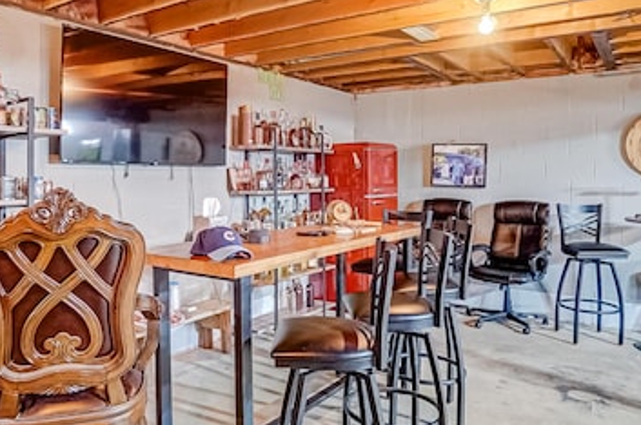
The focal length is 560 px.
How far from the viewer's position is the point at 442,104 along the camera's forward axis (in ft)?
20.3

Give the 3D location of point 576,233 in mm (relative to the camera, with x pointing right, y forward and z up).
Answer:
(2413, 5595, -181)

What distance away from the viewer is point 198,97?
4282 millimetres

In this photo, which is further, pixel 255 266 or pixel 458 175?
pixel 458 175

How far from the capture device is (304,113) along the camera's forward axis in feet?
19.3

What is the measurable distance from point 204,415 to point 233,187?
6.74ft

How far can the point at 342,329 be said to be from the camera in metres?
2.16

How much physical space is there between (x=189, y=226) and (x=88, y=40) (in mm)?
1645

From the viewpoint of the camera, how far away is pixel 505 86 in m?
5.87

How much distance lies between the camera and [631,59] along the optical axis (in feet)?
17.0

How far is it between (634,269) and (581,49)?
80.9 inches

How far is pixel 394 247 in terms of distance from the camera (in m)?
2.20

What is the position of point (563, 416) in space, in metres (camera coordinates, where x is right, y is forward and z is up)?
(1.37, 3.40, -1.15)

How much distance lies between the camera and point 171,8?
3.86m

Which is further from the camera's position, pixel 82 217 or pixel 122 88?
pixel 122 88

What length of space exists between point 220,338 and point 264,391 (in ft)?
3.14

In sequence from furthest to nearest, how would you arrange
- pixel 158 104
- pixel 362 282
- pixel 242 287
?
pixel 362 282, pixel 158 104, pixel 242 287

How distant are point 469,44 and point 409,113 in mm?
2091

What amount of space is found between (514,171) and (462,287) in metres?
2.84

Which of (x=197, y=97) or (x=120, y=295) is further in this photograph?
(x=197, y=97)

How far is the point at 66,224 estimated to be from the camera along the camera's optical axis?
5.15 feet

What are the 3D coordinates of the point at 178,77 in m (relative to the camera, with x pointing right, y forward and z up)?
(-1.07, 4.09, 1.02)

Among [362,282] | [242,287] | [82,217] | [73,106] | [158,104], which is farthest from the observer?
[362,282]
